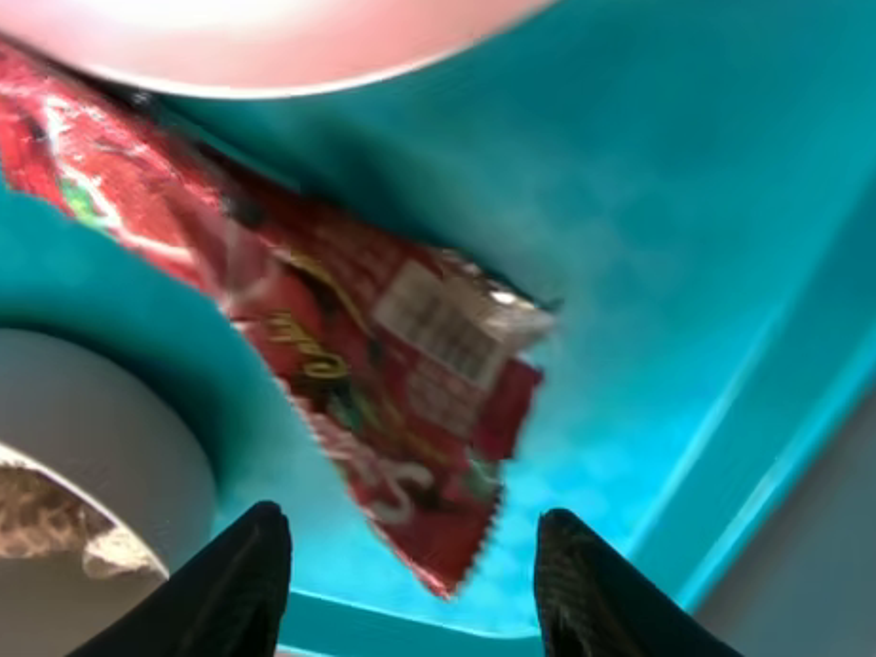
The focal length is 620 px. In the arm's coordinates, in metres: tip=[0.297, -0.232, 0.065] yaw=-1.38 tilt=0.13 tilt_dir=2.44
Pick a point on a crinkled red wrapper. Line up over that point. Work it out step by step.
Crinkled red wrapper: at (318, 316)
Going straight down, the gripper lands at: (427, 397)
Gap right in the picture ≈ -0.021 m
Gap up in the picture ≈ 0.019 m
Picture right, in the arm's axes = (cos(yaw), sin(yaw)) = (cos(-1.38), sin(-1.38)) = (0.190, -0.982)
Picture up, in the arm's axes = (-sin(yaw), cos(yaw)) = (0.982, 0.190)
Move = gap right × picture right + gap up × picture up = -0.021 × (0.190, -0.982) + 0.019 × (0.982, 0.190) = (0.015, 0.024) m
New position = tip + move = (0.297, -0.232) + (0.015, 0.024) = (0.312, -0.208) m
Distance to move = √(0.015² + 0.024²) = 0.028 m
Lined up before moving (within 0.02 m)? 0.028 ≥ 0.02, so no
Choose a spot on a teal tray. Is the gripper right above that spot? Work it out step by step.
Teal tray: at (698, 221)
Going straight down, the gripper lands at: (427, 397)
Gap right in the picture ≈ 0.055 m
Gap up in the picture ≈ 0.028 m
Picture right, in the arm's axes = (cos(yaw), sin(yaw)) = (cos(-1.38), sin(-1.38)) = (0.190, -0.982)
Picture up, in the arm's axes = (-sin(yaw), cos(yaw)) = (0.982, 0.190)
Move = gap right × picture right + gap up × picture up = 0.055 × (0.190, -0.982) + 0.028 × (0.982, 0.190) = (0.038, -0.049) m
New position = tip + move = (0.297, -0.232) + (0.038, -0.049) = (0.335, -0.281) m
Distance to move = √(0.038² + (-0.049)²) = 0.062 m
Lined up (within 0.02 m)? 0.062 ≥ 0.02, so no
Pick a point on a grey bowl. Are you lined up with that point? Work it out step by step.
Grey bowl: at (14, 420)
Going straight down, the gripper lands at: (427, 397)
Gap right in the picture ≈ -0.091 m
Gap up in the picture ≈ -0.012 m
Picture right, in the arm's axes = (cos(yaw), sin(yaw)) = (cos(-1.38), sin(-1.38)) = (0.190, -0.982)
Picture up, in the arm's axes = (-sin(yaw), cos(yaw)) = (0.982, 0.190)
Move = gap right × picture right + gap up × picture up = -0.091 × (0.190, -0.982) + (-0.012) × (0.982, 0.190) = (-0.029, 0.087) m
New position = tip + move = (0.297, -0.232) + (-0.029, 0.087) = (0.268, -0.145) m
Distance to move = √((-0.029)² + 0.087²) = 0.092 m
Lined up (within 0.02 m)? 0.092 ≥ 0.02, so no
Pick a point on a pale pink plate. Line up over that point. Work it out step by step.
Pale pink plate: at (280, 19)
Going straight down, the gripper lands at: (427, 397)
Gap right in the picture ≈ -0.029 m
Gap up in the picture ≈ 0.068 m
Picture right, in the arm's axes = (cos(yaw), sin(yaw)) = (cos(-1.38), sin(-1.38)) = (0.190, -0.982)
Picture up, in the arm's axes = (-sin(yaw), cos(yaw)) = (0.982, 0.190)
Move = gap right × picture right + gap up × picture up = -0.029 × (0.190, -0.982) + 0.068 × (0.982, 0.190) = (0.061, 0.041) m
New position = tip + move = (0.297, -0.232) + (0.061, 0.041) = (0.358, -0.191) m
Distance to move = √(0.061² + 0.041²) = 0.073 m
Lined up before moving (within 0.02 m)? 0.073 ≥ 0.02, so no
